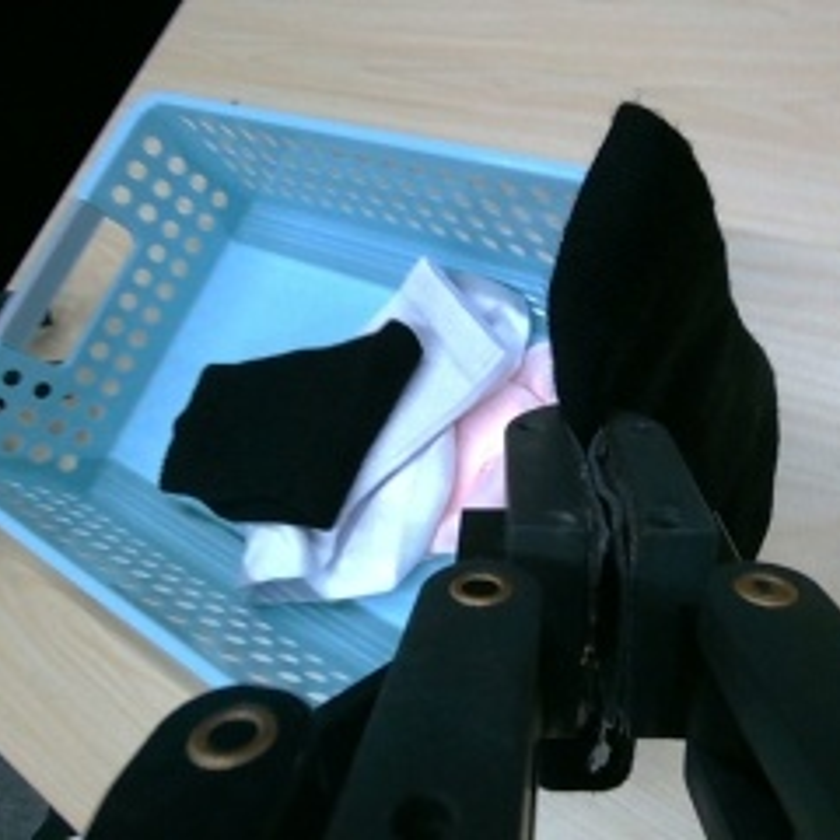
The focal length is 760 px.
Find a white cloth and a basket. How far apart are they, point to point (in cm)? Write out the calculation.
White cloth: at (467, 316), depth ≈ 32.2 cm
Basket: at (281, 211), depth ≈ 42.8 cm
Offset across the image ≈ 13.3 cm
Depth offset = 42.8 - 32.2 = 10.6 cm
Distance = √(offset across the image² + depth offset²) = √(13.3² + 10.6²) = 17.0 cm
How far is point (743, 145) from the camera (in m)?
0.339
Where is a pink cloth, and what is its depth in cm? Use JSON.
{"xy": [470, 484], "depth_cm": 31.7}
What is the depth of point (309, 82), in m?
0.465
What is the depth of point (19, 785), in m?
1.122
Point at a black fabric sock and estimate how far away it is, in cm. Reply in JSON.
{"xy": [656, 351], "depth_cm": 11.8}
